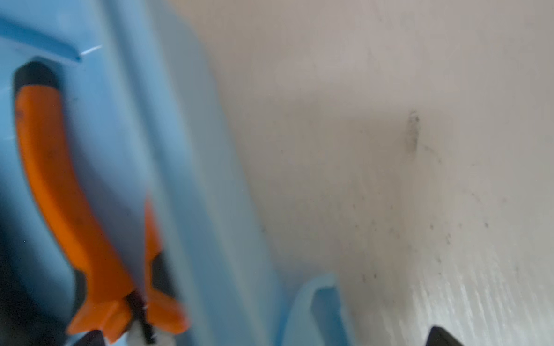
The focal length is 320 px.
Range to the surface at column 241, row 135 in m? 0.116 metres
Need depth of the surface at column 289, row 232 from the camera. In m, please. 0.119 metres
Kindly provide the distance between the surface at column 241, row 135 and the surface at column 33, row 247. In m, please. 0.096 metres
